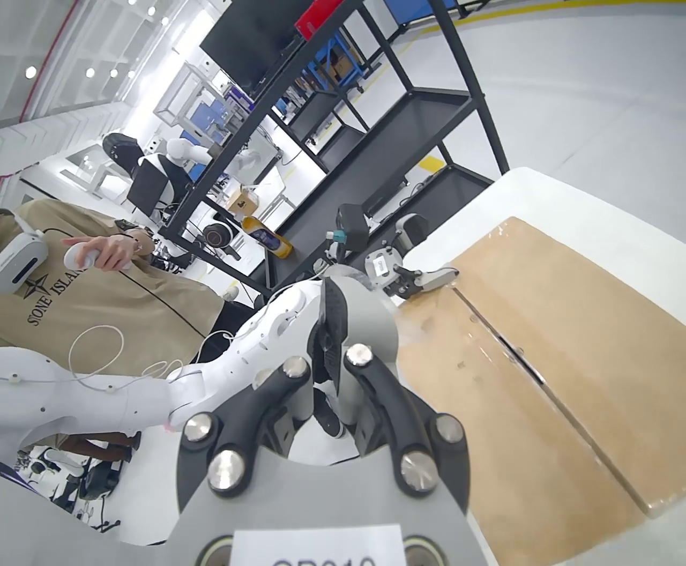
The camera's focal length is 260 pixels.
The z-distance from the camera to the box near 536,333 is 26.2 cm.
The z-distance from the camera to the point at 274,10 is 263.8 cm.
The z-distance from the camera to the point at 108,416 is 37.7 cm.
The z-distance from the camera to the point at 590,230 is 41.1 cm.
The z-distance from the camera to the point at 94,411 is 36.3 cm.
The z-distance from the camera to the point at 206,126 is 349.9 cm.
